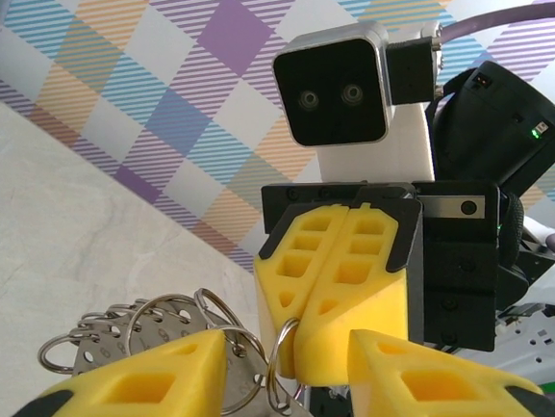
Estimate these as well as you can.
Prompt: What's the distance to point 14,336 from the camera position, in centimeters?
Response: 37.2 cm.

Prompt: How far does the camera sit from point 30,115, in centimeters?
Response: 67.5 cm.

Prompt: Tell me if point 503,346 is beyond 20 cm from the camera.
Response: Yes.

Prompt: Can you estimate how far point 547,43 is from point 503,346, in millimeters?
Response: 439 mm.

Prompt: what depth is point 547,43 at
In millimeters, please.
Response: 538 mm.

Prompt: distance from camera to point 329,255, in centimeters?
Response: 12.3 cm.

